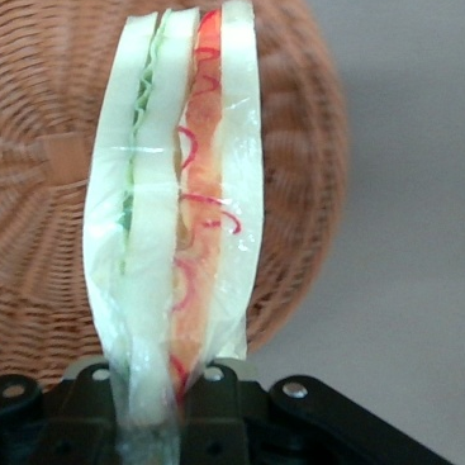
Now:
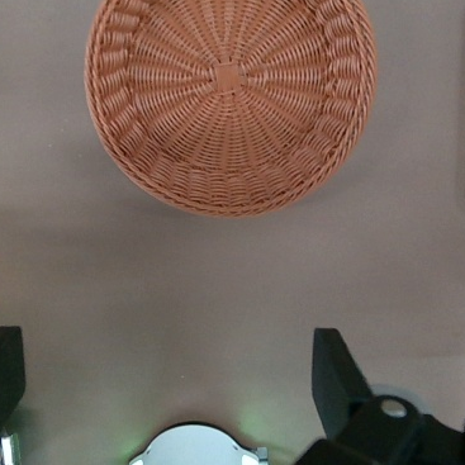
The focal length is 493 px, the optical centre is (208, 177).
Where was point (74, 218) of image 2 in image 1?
out of view
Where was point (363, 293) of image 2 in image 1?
out of view
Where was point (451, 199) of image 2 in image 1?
out of view
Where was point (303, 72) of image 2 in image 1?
hidden
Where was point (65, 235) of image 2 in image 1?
out of view
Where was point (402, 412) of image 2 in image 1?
on the gripper
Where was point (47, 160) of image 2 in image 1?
out of view
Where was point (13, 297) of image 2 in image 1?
out of view
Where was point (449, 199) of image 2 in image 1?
out of view
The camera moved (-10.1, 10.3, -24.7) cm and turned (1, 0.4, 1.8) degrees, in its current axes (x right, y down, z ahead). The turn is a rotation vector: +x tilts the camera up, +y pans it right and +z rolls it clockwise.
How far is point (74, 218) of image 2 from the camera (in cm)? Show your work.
Match in image 1: out of view, so can't triangulate
Estimated depth ≈ 59.8 cm
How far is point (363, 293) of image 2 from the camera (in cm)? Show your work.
Match in image 1: out of view, so can't triangulate
Estimated depth ≈ 62.8 cm
